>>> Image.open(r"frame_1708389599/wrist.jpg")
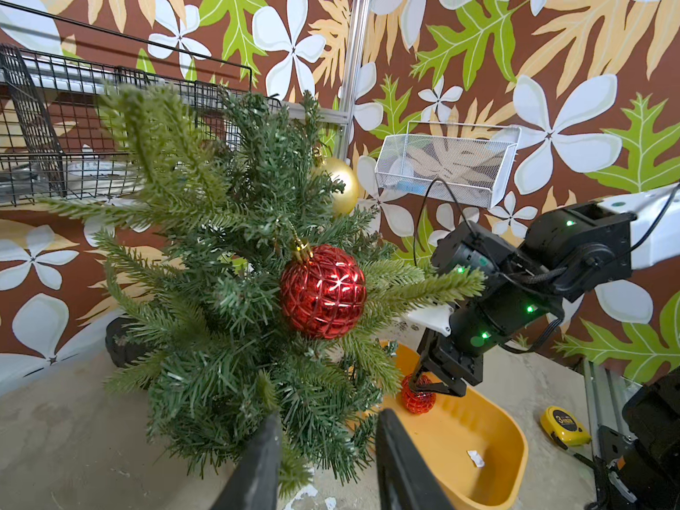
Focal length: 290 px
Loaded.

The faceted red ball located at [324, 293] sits 0.074 metres from the gripper's fingertips.
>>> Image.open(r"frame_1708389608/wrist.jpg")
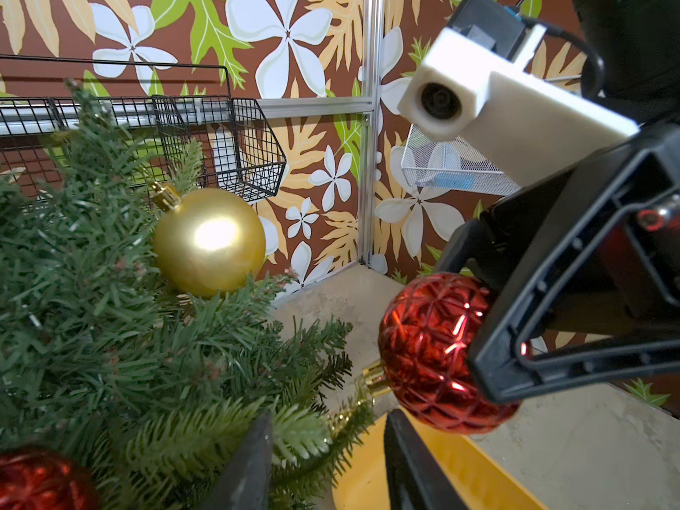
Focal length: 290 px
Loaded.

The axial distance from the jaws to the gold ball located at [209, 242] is 0.067 metres.
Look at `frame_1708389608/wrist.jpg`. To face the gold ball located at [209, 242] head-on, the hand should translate 0.058 metres to the left and 0.031 metres up.
